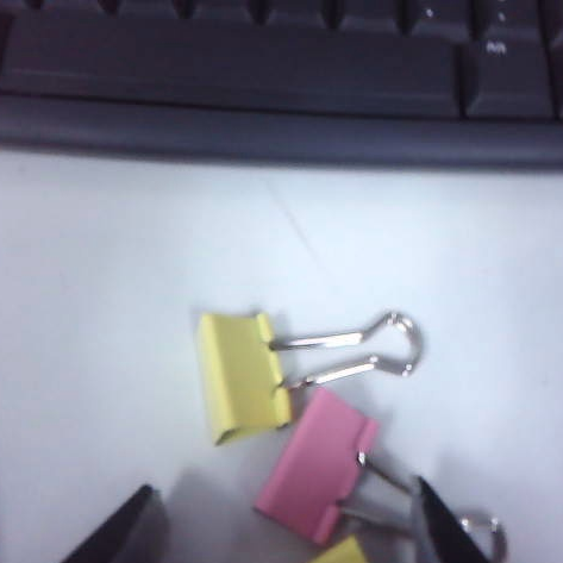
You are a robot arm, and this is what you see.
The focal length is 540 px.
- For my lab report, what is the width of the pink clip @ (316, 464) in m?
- 0.013 metres
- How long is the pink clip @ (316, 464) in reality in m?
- 0.021 metres
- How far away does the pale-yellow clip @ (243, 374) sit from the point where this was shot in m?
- 0.095 metres
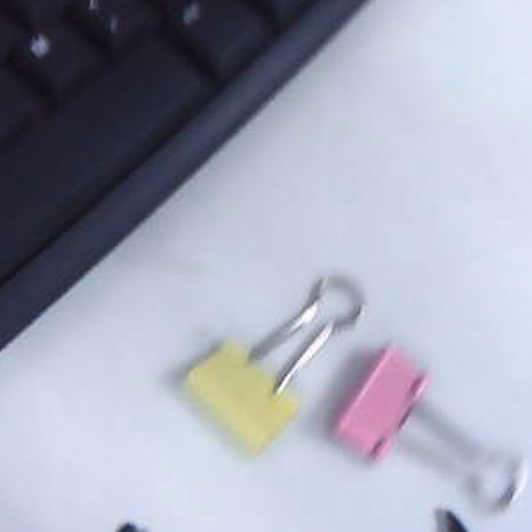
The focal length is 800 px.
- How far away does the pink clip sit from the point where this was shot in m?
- 0.196 metres
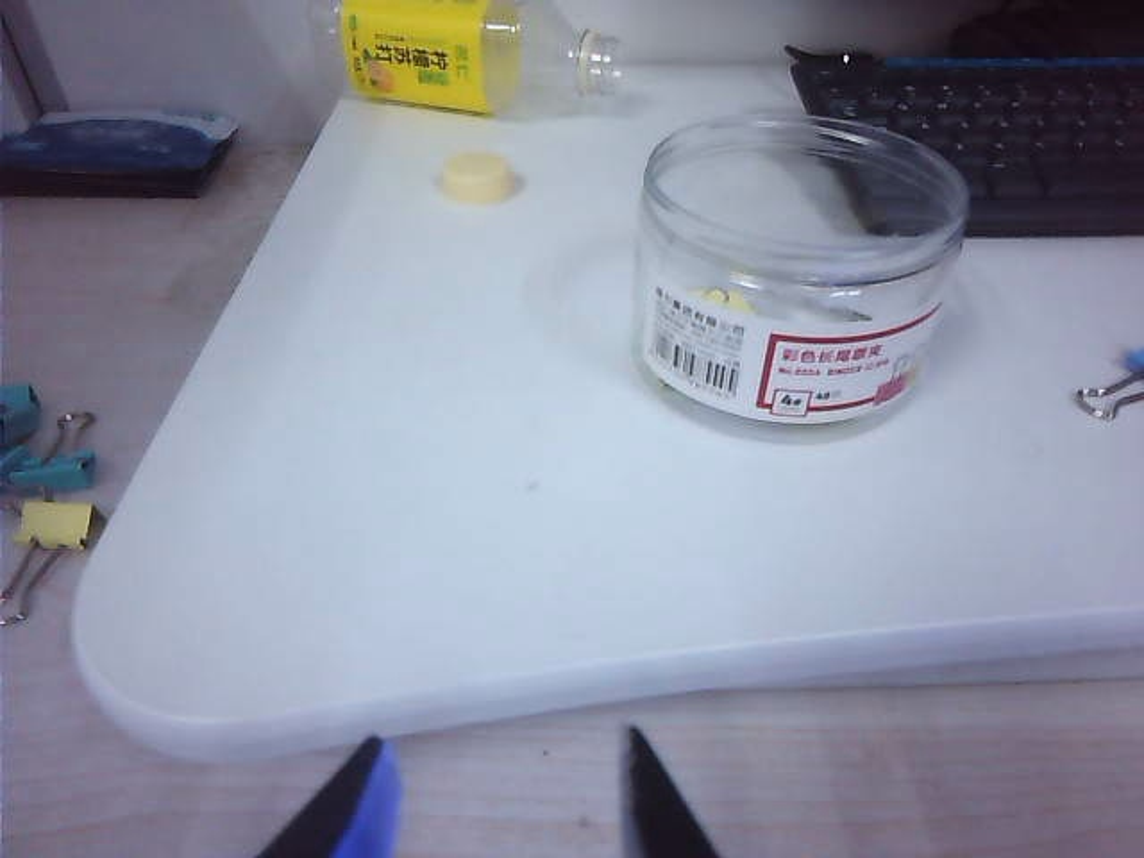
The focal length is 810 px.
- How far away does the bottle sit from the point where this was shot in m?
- 0.423 metres
